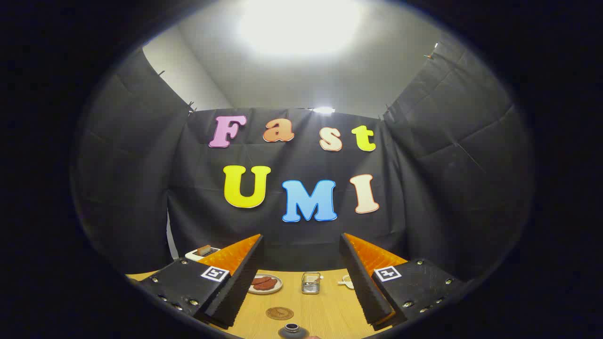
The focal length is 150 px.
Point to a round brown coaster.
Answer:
(279, 313)

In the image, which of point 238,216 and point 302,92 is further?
point 302,92

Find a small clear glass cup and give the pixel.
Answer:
(311,283)

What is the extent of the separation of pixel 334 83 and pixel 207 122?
207.5 cm

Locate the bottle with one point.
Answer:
(292, 329)

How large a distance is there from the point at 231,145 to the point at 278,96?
6.874ft

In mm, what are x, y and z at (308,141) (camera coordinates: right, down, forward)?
(17, -273, 1047)

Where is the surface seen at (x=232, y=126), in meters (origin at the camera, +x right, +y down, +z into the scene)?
(-0.578, -0.450, 1.070)

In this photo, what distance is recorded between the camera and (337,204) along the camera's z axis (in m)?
0.890

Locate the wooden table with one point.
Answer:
[330,310]

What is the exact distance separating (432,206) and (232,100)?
140.91 inches

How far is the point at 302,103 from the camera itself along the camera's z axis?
2.662m

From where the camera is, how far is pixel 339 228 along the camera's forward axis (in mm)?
835

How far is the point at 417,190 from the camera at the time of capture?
762mm

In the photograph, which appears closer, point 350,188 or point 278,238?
point 278,238

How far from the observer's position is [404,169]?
2.962 feet

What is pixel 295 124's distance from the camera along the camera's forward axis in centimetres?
110.0

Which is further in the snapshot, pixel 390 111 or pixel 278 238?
pixel 390 111

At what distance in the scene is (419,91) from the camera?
677 millimetres

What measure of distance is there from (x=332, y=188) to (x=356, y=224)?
0.955ft

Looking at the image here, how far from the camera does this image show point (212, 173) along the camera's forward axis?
922 mm
